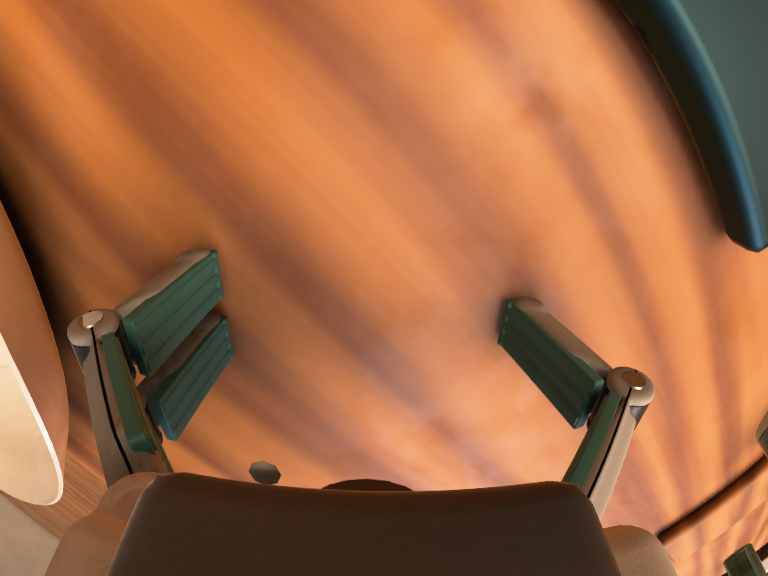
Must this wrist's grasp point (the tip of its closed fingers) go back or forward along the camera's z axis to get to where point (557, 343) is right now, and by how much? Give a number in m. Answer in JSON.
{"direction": "back", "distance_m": 0.028}

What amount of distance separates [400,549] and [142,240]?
140mm

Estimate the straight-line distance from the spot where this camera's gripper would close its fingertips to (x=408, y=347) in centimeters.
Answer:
2.0

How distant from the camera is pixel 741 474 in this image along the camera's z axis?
0.209m

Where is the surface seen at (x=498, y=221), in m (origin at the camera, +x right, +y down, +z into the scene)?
(0.037, -0.021, 0.118)

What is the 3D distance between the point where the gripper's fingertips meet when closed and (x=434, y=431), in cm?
6.7

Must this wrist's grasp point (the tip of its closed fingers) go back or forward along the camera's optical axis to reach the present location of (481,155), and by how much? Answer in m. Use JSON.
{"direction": "back", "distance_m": 0.024}

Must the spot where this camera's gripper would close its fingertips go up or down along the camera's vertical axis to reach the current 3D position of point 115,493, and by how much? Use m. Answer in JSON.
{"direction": "down", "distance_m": 0.020}

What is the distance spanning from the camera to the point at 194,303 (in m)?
0.108

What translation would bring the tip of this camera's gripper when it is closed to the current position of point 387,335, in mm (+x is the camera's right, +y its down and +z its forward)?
(7, 8, 5)

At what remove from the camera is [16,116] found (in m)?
0.095

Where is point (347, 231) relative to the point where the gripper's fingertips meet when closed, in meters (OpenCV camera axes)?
(-0.006, -0.027, -0.012)

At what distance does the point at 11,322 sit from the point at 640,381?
0.190m

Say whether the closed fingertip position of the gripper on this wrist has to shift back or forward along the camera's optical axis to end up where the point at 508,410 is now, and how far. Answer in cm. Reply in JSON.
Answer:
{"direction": "forward", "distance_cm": 2.3}

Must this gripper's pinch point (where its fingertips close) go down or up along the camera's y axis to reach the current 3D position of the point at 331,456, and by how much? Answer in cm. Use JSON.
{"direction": "down", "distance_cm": 7.0}

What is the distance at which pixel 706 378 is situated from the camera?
15.2 centimetres

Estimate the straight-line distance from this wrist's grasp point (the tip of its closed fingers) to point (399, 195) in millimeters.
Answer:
42

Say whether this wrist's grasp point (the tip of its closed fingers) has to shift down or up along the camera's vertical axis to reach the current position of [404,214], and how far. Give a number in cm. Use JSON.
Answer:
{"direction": "up", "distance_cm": 3.2}

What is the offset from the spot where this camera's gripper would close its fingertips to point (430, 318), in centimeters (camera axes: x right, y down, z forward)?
(2.2, 0.2, 0.2)

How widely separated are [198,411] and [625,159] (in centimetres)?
20.2
